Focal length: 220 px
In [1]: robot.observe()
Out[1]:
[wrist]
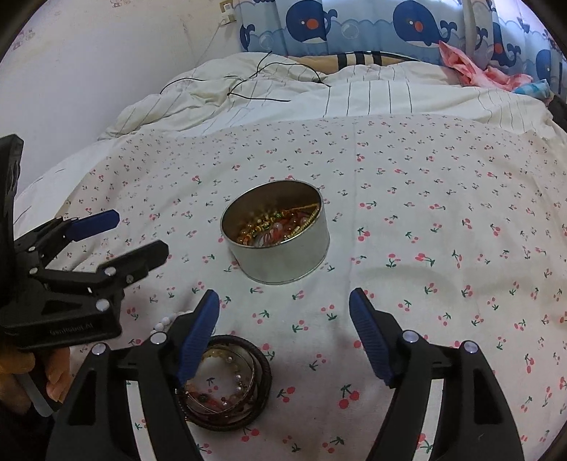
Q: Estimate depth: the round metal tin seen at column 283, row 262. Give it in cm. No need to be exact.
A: Its depth is about 18 cm.
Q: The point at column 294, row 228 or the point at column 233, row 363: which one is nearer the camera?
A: Should be the point at column 233, row 363.
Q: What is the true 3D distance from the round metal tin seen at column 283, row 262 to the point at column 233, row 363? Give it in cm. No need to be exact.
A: My estimate is 9 cm.
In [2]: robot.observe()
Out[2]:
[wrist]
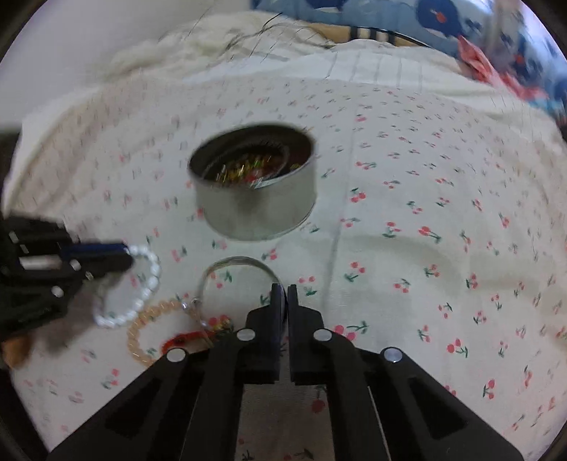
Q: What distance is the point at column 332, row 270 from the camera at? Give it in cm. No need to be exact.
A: Approximately 13 cm.
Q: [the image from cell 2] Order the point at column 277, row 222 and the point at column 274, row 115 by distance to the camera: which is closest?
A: the point at column 277, row 222
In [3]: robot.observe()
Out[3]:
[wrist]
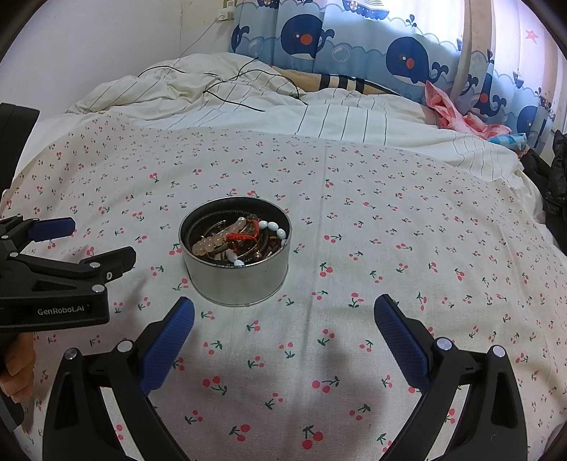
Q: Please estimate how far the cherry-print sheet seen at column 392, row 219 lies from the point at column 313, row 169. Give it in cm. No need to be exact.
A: roughly 15 cm
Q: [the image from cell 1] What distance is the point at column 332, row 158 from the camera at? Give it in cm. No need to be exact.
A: Around 32 cm.
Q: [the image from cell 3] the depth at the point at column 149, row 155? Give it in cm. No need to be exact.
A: Looks like 36 cm.
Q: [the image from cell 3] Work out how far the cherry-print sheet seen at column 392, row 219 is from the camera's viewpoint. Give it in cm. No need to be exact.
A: Around 26 cm.
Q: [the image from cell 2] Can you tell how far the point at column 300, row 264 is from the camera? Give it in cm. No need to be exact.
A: Roughly 14 cm.
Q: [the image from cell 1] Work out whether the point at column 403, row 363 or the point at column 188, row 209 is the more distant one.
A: The point at column 188, row 209 is further away.
